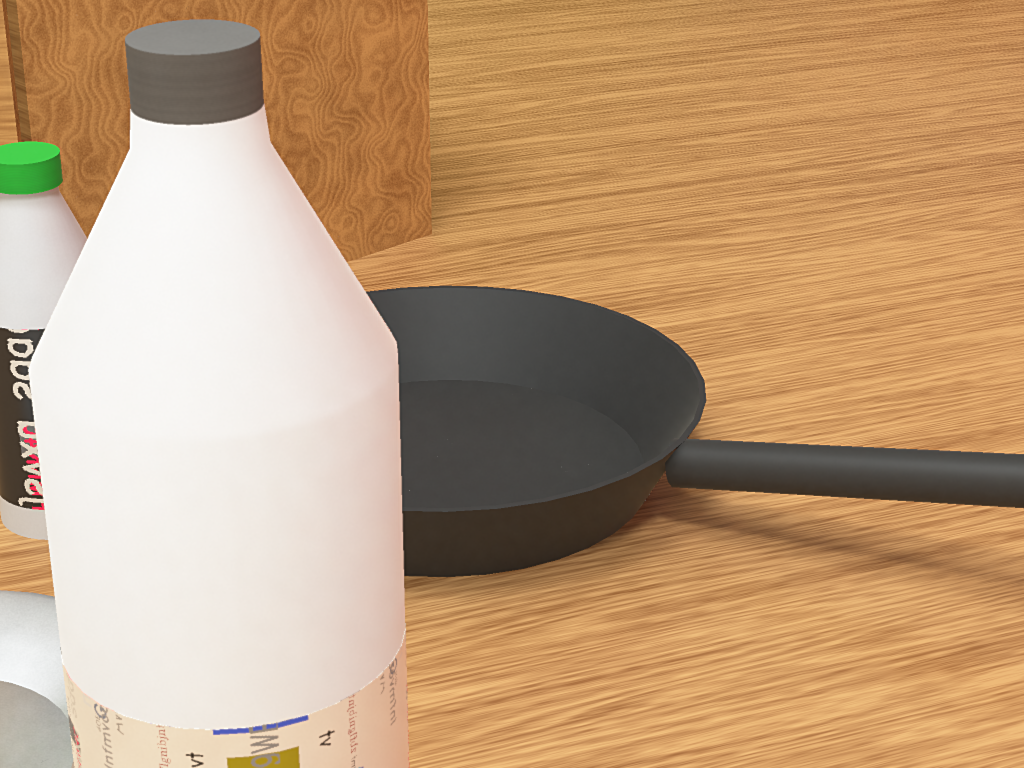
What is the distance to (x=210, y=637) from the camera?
1.480ft

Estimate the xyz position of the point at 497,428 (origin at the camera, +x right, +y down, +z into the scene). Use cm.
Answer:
(-0.7, 2.2, 94.4)

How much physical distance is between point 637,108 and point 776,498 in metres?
0.598

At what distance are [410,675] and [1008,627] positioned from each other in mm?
244

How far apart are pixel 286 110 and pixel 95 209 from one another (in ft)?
0.427

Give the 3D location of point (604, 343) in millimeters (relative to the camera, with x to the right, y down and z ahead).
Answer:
(46, -20, 968)

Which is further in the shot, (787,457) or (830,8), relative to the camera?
(830,8)

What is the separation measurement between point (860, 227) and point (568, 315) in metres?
0.298

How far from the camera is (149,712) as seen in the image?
0.463m

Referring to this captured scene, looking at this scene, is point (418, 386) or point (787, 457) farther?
point (418, 386)

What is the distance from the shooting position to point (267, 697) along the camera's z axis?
461 millimetres

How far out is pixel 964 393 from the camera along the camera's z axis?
990mm

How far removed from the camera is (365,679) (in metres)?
0.478

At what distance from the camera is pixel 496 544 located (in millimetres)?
809

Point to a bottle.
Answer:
(220, 449)

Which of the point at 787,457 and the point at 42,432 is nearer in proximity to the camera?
the point at 42,432

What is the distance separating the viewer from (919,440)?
94.2 cm

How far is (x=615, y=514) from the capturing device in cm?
83.9
